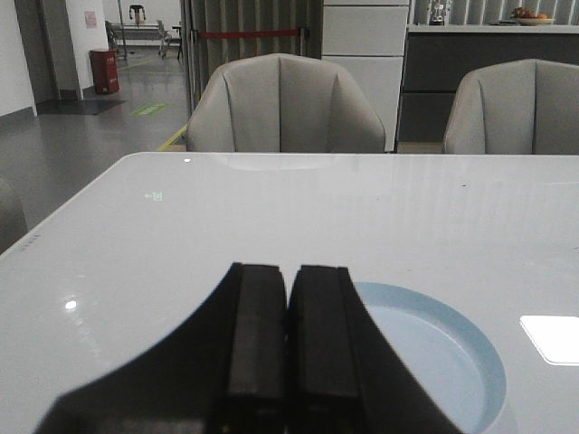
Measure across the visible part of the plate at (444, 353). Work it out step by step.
Actual size ≈ 13.6 cm
Edge pixels: (396, 286), (498, 417)
Size in the image = √((498 - 396)² + (417 - 286)²) = 166 px
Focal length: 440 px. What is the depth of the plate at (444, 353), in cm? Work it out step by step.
Depth = focal length × actual size / size in the image = 440 × 13.6 / 166 = 36.0 cm
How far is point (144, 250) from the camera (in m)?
0.53
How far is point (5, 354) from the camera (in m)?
0.37
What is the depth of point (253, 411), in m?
0.07
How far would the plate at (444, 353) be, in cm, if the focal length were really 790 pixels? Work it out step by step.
Depth = focal length × actual size / size in the image = 790 × 13.6 / 166 = 64.7 cm
